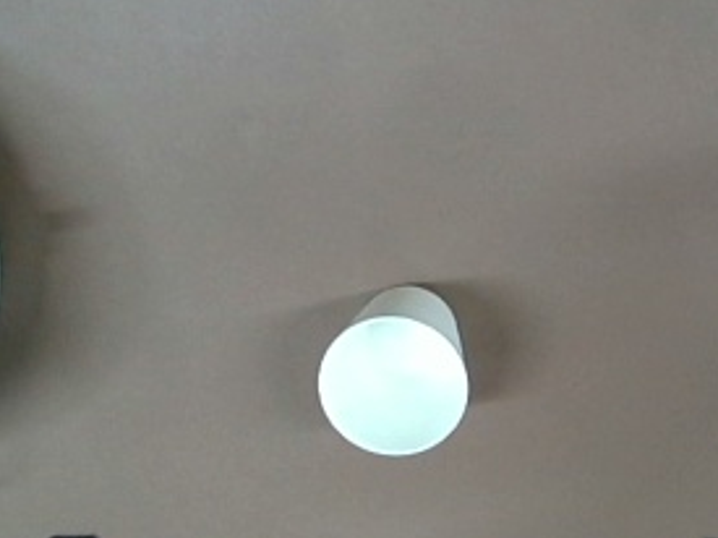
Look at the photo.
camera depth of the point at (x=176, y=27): 571 millimeters
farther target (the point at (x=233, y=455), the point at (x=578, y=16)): the point at (x=233, y=455)
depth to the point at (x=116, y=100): 589 millimeters
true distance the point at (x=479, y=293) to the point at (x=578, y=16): 168 millimeters
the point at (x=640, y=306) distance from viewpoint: 578 millimeters
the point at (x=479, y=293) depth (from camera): 590 millimeters
